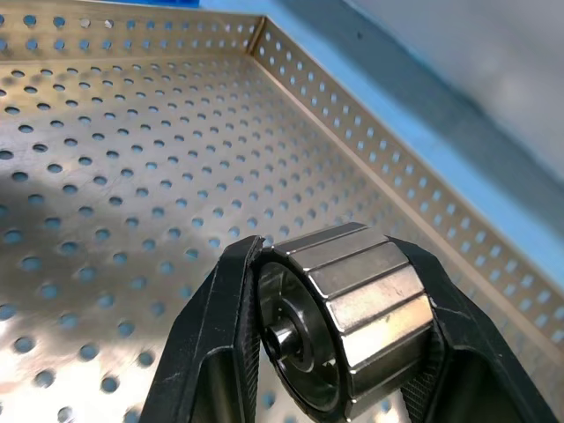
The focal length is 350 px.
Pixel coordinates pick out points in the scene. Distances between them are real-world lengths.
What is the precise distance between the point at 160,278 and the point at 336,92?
0.218 m

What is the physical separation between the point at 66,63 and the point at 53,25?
2.5 centimetres

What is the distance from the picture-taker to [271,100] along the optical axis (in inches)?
11.97

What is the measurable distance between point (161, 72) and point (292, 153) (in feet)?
0.380

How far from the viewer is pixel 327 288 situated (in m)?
0.063

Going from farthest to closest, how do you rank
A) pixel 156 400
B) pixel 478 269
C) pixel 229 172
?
pixel 478 269
pixel 229 172
pixel 156 400

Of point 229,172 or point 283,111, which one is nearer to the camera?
point 229,172

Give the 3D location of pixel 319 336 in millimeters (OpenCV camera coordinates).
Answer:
(9, 25, 70)

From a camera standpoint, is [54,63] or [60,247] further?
[54,63]

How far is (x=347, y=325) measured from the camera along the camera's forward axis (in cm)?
6.0

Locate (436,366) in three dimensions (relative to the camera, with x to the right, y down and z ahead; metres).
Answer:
(0.029, 0.028, 0.062)

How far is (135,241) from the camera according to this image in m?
0.169

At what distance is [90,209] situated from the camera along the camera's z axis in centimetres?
16.9

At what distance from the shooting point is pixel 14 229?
5.81 inches

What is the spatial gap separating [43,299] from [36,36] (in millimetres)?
156

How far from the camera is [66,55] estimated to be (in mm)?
218

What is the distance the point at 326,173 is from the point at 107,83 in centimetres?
16.9

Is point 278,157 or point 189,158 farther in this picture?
point 278,157

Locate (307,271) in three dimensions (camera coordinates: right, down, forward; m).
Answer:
(0.006, 0.011, 0.066)

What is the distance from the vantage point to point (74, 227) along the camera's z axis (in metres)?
0.160

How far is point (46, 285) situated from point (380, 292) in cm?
13.7

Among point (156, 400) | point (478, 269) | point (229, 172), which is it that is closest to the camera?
point (156, 400)

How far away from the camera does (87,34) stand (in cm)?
21.4
